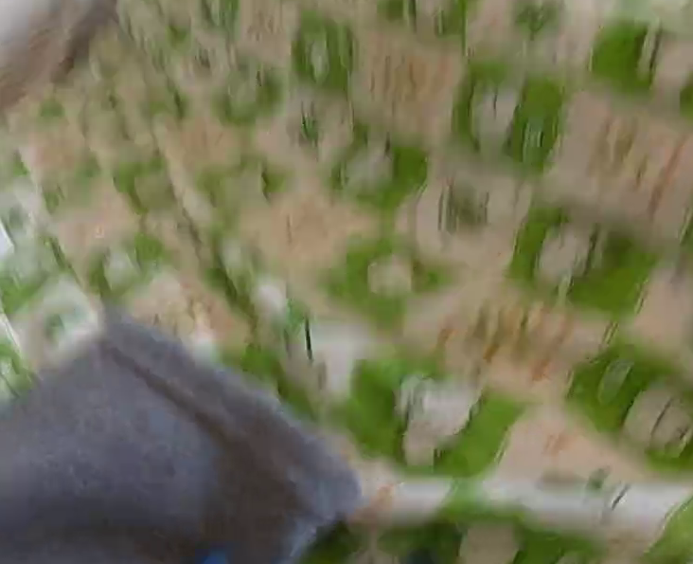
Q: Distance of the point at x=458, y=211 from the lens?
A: 9.7 inches
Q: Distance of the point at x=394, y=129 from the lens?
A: 10.6 inches
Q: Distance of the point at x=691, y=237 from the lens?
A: 6.9 inches
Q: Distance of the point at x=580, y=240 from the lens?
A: 7.9 inches
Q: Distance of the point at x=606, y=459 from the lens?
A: 5.9 inches
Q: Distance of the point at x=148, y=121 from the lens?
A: 14.9 inches
